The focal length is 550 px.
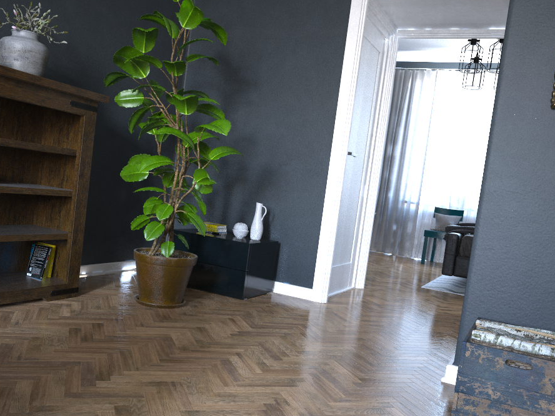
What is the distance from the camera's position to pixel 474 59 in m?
6.39

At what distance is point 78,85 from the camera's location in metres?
3.56

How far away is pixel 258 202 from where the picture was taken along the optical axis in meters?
4.24

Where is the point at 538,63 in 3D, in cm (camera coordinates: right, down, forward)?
(112, -62, 240)

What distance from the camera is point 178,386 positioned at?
204 centimetres

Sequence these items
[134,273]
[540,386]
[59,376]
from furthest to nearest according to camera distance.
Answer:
[134,273]
[59,376]
[540,386]

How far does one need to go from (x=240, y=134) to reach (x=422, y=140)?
465cm

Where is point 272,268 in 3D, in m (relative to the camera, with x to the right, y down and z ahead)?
(-0.03, 0.44, 4.05)

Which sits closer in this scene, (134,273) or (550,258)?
(550,258)

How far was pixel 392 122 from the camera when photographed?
8432mm

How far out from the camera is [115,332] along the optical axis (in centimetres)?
260

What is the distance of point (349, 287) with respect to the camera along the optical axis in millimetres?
4728

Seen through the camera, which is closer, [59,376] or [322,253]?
[59,376]

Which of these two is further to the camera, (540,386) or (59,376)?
(59,376)

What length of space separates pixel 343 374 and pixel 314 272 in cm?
163

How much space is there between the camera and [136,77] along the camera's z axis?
326 centimetres

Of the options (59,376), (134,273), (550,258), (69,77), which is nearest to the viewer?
(59,376)

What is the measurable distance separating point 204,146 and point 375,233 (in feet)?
18.1

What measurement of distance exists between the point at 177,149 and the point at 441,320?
2.17 metres

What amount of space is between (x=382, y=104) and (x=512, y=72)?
2346 millimetres

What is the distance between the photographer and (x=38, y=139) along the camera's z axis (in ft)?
10.8

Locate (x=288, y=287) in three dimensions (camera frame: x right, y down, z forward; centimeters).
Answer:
(8, 59, 409)

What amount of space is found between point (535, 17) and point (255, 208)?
2.15 metres
